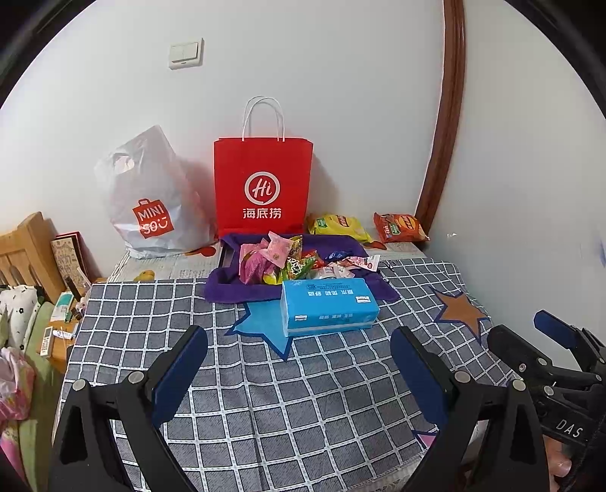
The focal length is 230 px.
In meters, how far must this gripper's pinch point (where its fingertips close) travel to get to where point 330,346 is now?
0.263

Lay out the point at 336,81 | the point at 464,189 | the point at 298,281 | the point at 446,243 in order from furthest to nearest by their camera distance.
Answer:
the point at 446,243 > the point at 464,189 > the point at 336,81 > the point at 298,281

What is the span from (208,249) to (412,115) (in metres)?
0.735

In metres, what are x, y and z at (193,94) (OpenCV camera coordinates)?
(-0.267, -0.429, 0.430)

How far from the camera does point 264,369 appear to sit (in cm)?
31.8

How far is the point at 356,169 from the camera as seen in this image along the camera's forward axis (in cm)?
65.8

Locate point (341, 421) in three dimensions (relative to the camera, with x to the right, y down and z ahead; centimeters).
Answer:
(5.7, 21.2, 25.6)

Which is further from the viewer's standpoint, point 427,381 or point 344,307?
point 344,307

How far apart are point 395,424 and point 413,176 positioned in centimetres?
74.7

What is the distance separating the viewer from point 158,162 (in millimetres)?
386

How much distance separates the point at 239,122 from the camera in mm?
510

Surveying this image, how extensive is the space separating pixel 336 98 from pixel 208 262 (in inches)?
21.62

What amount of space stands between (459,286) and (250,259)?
0.589 metres

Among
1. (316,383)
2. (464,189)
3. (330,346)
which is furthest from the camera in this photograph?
(464,189)

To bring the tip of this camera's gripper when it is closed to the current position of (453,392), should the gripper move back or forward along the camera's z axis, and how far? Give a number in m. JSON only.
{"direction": "back", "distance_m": 0.072}

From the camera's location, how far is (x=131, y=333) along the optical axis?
324 millimetres

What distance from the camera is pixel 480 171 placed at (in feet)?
1.641

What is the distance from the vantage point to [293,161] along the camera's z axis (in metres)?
0.505

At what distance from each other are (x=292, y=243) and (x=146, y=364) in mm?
360

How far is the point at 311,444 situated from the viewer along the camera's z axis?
228 millimetres

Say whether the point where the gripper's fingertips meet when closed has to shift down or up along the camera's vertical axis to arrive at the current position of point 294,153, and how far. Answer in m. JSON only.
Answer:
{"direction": "up", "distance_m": 0.285}

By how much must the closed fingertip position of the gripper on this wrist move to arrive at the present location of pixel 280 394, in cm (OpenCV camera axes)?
(-2.5, 14.5, 15.3)

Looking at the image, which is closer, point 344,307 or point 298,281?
point 344,307

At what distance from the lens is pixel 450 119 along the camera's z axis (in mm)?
540

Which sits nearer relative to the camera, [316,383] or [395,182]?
[316,383]

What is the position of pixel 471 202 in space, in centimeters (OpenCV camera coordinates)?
(53.7, -18.8, 56.0)

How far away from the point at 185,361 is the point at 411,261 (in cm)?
63.2
